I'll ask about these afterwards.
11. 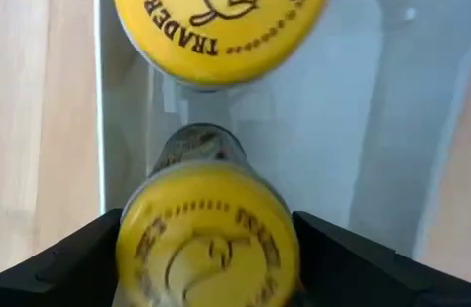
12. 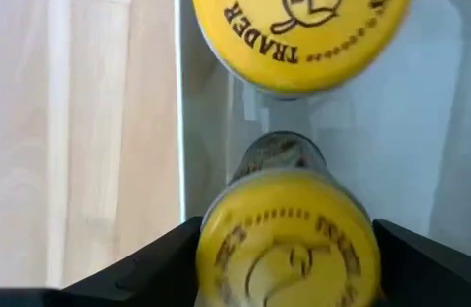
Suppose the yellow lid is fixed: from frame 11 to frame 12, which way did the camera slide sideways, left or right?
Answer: left
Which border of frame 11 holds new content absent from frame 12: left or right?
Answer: right
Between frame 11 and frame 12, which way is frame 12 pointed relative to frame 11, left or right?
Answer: left
